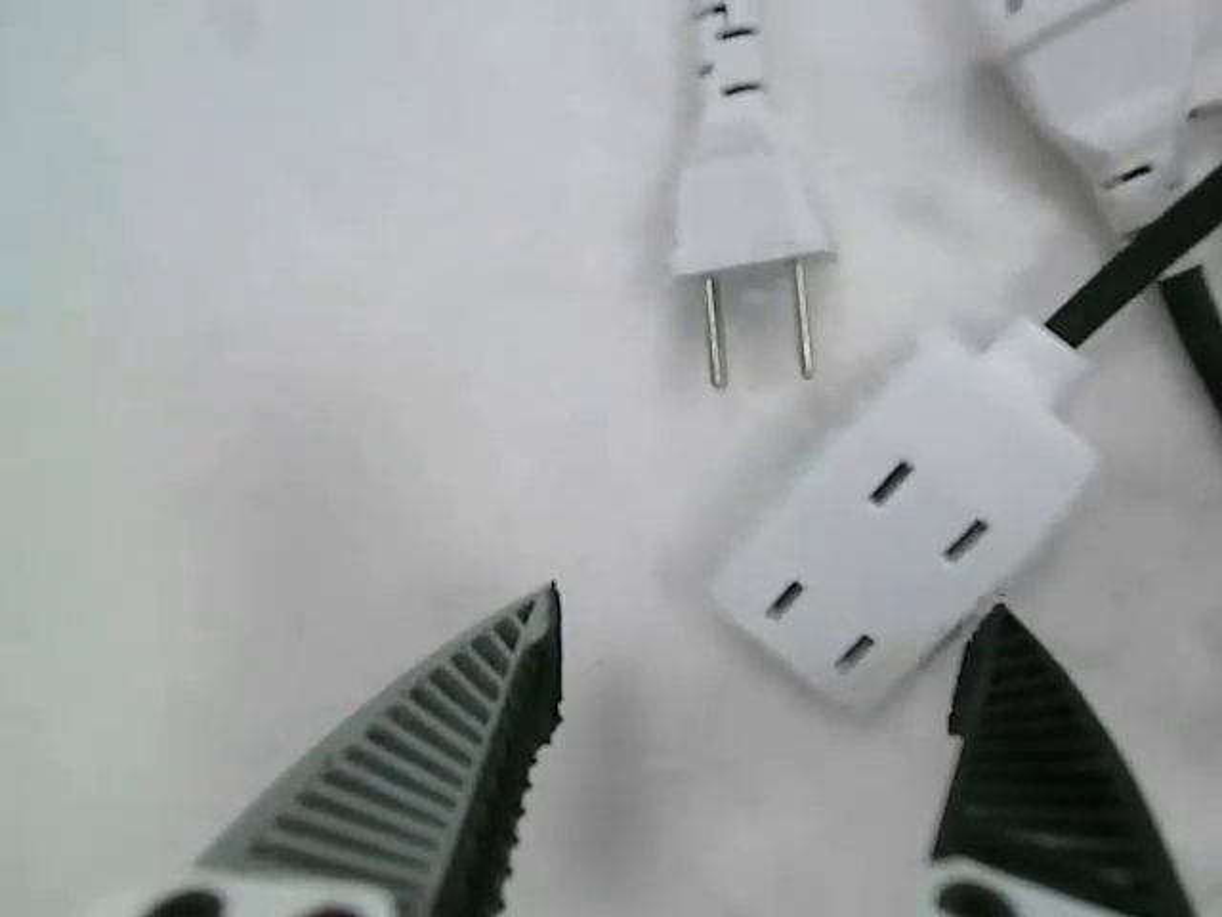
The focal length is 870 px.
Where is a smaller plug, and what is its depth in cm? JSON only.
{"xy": [749, 214], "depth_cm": 11.0}
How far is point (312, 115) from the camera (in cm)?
12.4
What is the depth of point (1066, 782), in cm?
8.3
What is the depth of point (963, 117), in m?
0.107
